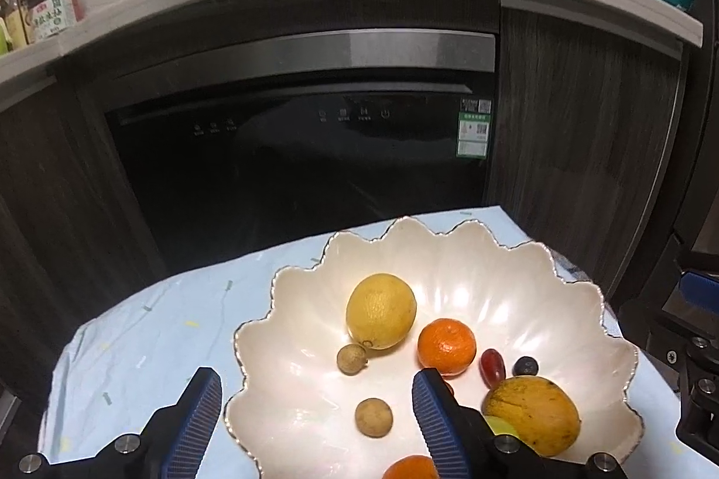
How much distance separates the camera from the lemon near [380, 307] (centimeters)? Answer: ~25.8 cm
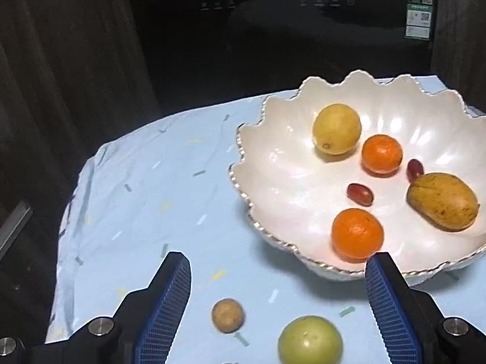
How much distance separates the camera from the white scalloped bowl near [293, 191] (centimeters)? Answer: ~36.2 cm
